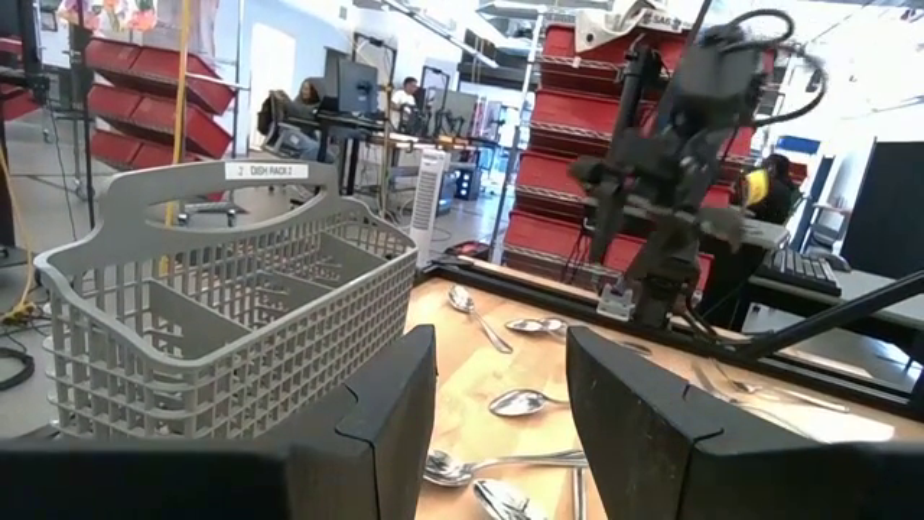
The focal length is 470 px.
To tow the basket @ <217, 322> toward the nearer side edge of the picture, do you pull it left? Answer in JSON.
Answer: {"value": "yes"}
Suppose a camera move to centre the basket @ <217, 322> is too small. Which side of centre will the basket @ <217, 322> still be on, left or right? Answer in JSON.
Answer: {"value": "left"}
